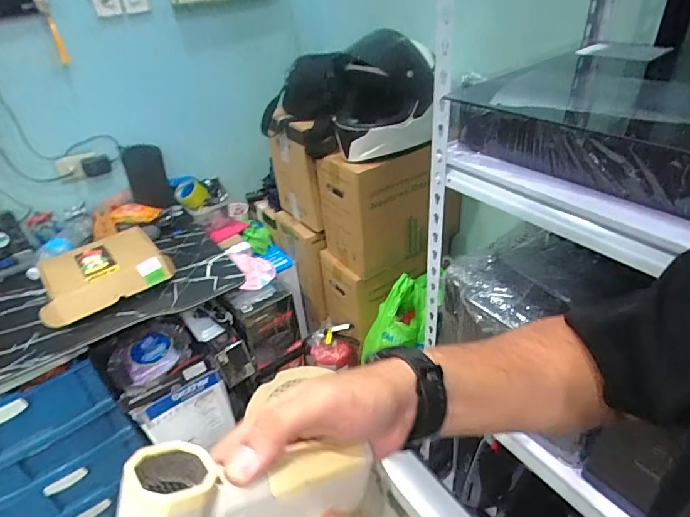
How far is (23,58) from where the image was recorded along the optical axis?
3.760 feet

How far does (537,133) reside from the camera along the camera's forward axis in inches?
23.03

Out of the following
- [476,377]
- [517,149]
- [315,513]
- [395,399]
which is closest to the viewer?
[315,513]

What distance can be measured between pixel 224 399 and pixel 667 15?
4.641 ft

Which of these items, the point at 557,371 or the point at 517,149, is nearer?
the point at 557,371

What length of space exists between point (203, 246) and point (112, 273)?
0.278m

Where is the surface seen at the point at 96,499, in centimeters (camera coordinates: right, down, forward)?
(-76.9, 74.4, 133.3)

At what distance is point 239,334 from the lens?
1293 millimetres

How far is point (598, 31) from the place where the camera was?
75.0 cm

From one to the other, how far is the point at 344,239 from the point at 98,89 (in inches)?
42.74

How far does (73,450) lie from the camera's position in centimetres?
120.9

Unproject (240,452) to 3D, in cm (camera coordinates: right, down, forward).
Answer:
(-5.2, 9.6, 21.4)

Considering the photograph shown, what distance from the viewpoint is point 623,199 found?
51.7 centimetres

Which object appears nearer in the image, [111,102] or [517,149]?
[517,149]

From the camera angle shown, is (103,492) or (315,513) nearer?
(315,513)

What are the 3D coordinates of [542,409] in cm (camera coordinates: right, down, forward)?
(15.2, 11.6, 33.1)

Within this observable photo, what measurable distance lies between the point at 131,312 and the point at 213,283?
0.698 feet

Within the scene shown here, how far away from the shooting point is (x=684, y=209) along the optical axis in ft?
1.550

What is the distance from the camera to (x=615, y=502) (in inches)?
27.39

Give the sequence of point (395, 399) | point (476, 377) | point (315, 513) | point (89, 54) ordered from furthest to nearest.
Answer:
1. point (89, 54)
2. point (476, 377)
3. point (395, 399)
4. point (315, 513)

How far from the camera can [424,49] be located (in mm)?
1023

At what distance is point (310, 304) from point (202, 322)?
15.48 inches

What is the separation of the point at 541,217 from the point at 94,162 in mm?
1355
